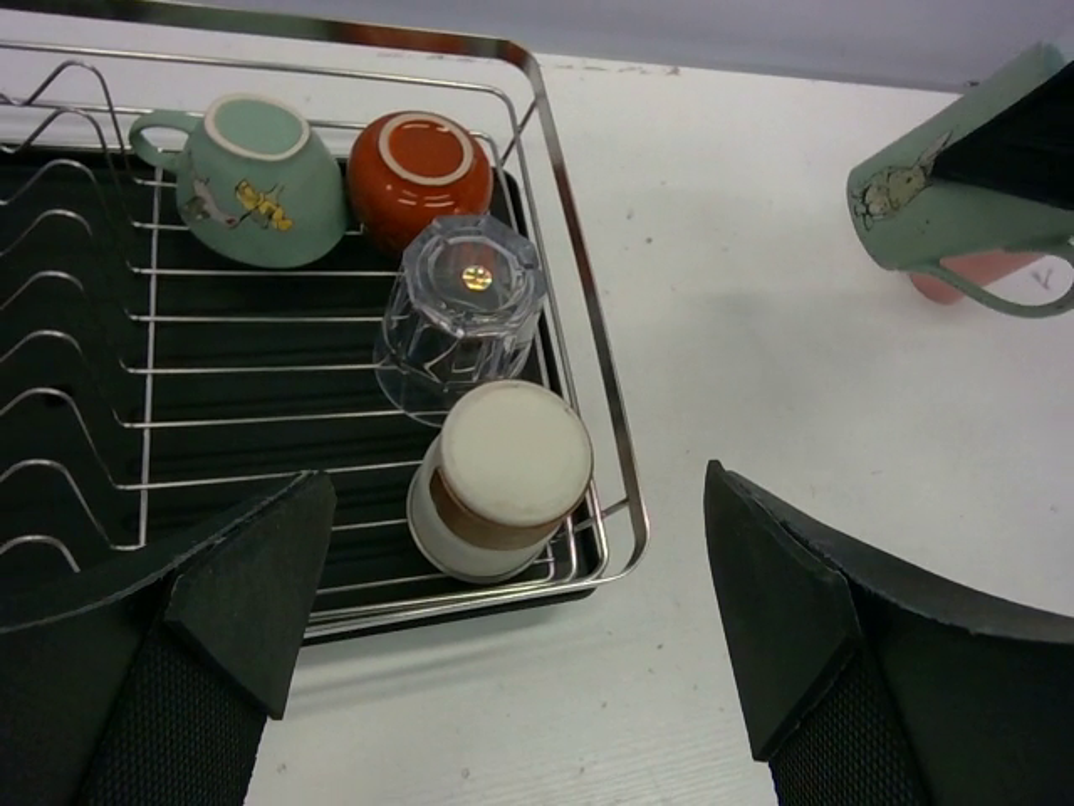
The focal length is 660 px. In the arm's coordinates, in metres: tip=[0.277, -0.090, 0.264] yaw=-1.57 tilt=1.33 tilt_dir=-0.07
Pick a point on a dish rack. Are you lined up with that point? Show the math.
Dish rack: pixel (177, 376)
Spot straight below the gripper: (411, 655)
Error right in the image: about -0.137 m
Error up in the image: about 0.124 m
Image right, in the arm's axes = (cos(yaw), sin(yaw)) = (cos(-1.57), sin(-1.57)) = (0.001, -1.000)
Image up, in the arm's axes = (-sin(yaw), cos(yaw)) = (1.000, 0.001)
Move = error right * image right + error up * image up = -0.137 * (0.001, -1.000) + 0.124 * (1.000, 0.001) = (0.124, 0.137) m
Target = tip + move = (0.277, -0.090) + (0.124, 0.137) = (0.401, 0.047) m
Length of the move = sqrt(0.124^2 + 0.137^2) = 0.185 m
Lined up (within 0.02 m)? 0.185 >= 0.02, so no
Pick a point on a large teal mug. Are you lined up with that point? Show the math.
Large teal mug: pixel (259, 183)
Spot straight below the gripper: (411, 655)
Error right in the image: about -0.105 m
Error up in the image: about 0.205 m
Image right, in the arm's axes = (cos(yaw), sin(yaw)) = (cos(-1.57), sin(-1.57)) = (0.001, -1.000)
Image up, in the arm's axes = (-sin(yaw), cos(yaw)) = (1.000, 0.001)
Move = error right * image right + error up * image up = -0.105 * (0.001, -1.000) + 0.205 * (1.000, 0.001) = (0.205, 0.105) m
Target = tip + move = (0.277, -0.090) + (0.205, 0.105) = (0.482, 0.015) m
Length of the move = sqrt(0.205^2 + 0.105^2) = 0.230 m
Lined up (within 0.02 m)? 0.230 >= 0.02, so no
